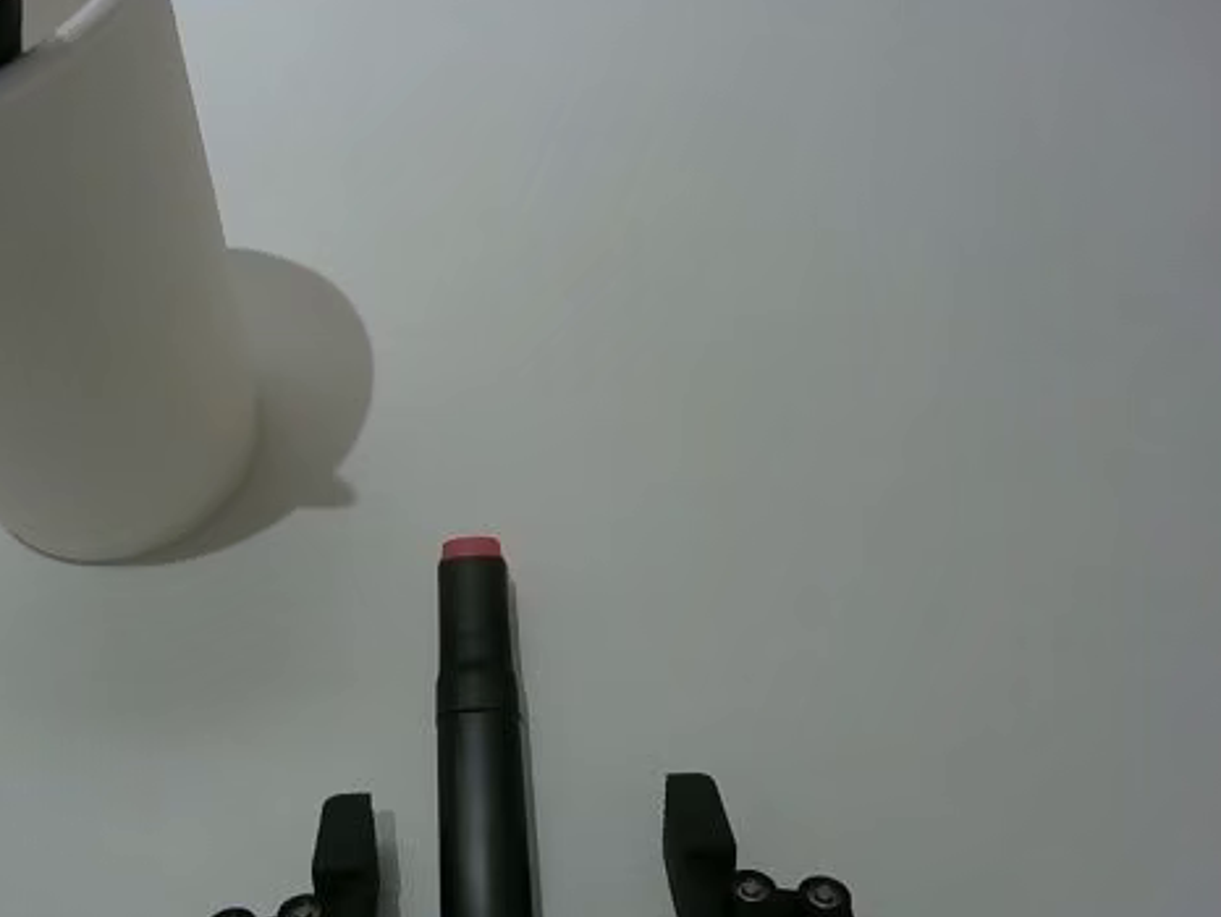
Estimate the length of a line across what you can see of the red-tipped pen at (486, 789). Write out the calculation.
Actual size ≈ 1.7 cm
Endpoints: (439, 791), (530, 789)
Size in pixels = √((530 - 439)² + (791 - 789)²) = 91 px
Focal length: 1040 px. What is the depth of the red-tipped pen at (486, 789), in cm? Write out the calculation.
Distance = focal length · actual size / size in pixels = 1040 · 1.7 / 91 = 19.4 cm
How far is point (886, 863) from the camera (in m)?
0.190
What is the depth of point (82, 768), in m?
0.205
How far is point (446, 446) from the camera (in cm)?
23.4
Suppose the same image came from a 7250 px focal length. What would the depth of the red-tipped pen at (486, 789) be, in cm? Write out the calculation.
Distance = focal length · actual size / size in pixels = 7250 · 1.7 / 91 = 135.4 cm
